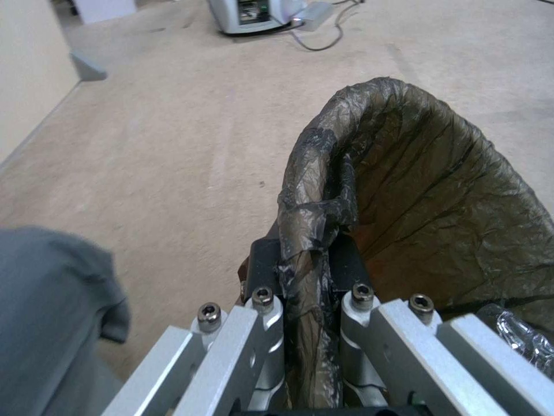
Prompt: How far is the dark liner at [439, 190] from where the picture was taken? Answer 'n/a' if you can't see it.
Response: Somewhere near 19.7 cm.

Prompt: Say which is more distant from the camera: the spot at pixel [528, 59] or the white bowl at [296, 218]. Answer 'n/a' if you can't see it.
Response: n/a

